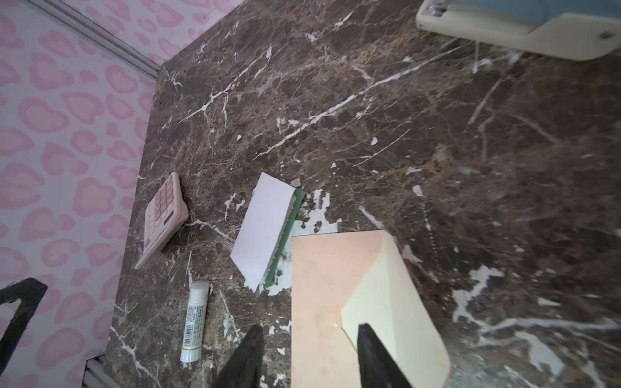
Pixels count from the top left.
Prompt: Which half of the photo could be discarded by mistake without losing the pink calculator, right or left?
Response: right

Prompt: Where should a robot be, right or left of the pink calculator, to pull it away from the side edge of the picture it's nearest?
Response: right

